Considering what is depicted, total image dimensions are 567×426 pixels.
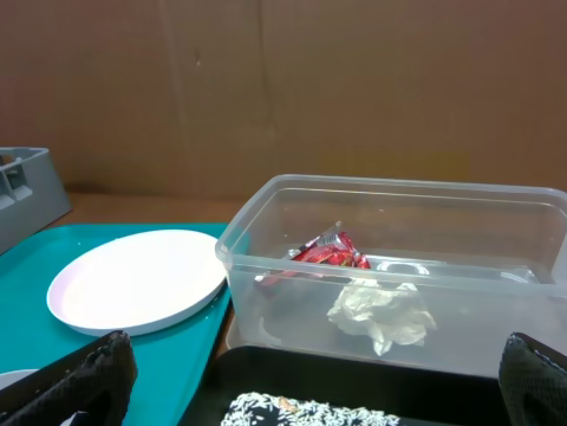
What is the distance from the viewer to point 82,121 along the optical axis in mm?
673

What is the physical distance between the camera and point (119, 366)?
0.093 metres

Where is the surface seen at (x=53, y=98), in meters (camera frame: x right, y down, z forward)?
(-0.380, -0.190, 0.666)

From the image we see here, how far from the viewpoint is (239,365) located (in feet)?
0.959

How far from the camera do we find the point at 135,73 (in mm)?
613

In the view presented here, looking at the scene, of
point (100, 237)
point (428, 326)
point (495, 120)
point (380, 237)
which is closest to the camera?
point (428, 326)

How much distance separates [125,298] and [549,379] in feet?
1.360

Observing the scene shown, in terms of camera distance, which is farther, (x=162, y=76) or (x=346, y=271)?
(x=162, y=76)

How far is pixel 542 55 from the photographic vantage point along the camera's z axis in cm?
47.0

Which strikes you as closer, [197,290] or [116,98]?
[197,290]

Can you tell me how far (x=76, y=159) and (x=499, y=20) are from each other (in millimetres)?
705

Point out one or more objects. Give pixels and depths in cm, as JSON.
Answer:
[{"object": "tub", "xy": [437, 295], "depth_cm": 26.7}, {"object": "plate", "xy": [136, 278], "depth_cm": 45.0}]

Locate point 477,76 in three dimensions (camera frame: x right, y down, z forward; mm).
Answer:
(266, -187, 500)

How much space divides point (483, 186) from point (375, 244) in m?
0.139

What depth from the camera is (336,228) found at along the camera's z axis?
44.9 centimetres

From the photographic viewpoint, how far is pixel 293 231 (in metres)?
0.468

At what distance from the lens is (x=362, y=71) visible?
0.534 m

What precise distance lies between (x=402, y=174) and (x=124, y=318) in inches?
16.80
